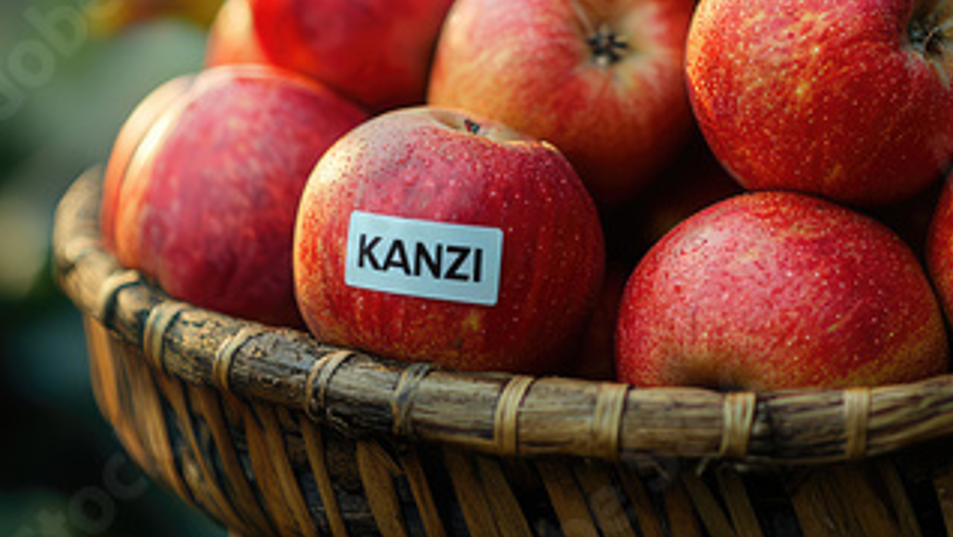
The maximum extent of the white label on apple is roughly 1.5 in.
The distance from the camera to the white label on apple is 17.2 in.
